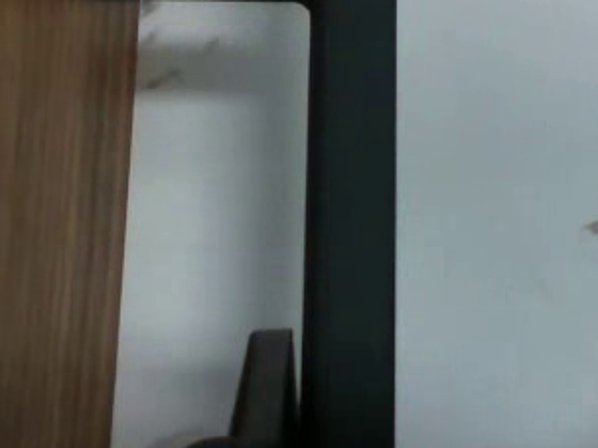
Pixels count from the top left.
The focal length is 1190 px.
Range to pixel (170,269)? Tell me briefly. 10.1 in.
Range to pixel (478,154)? Tell me briefly. About 10.2 in.
Is pixel (229,135) nearer the camera than pixel (360,344), or is it the reverse? Answer in a sentence. Pixel (360,344) is in front.
Quick one: depth of pixel (188,421)? Answer in a sentence. Pixel (188,421) sits about 9.7 in away.
How far off is pixel (170,269) from pixel (360,344)? Tell me briefly. Looks like 3.4 in.
how far is it pixel (188,421) to pixel (229,135)
Tell me briefly. Just about 2.5 in.
For this image, determine the depth of pixel (399,253). Tell me briefly. About 10.0 in.
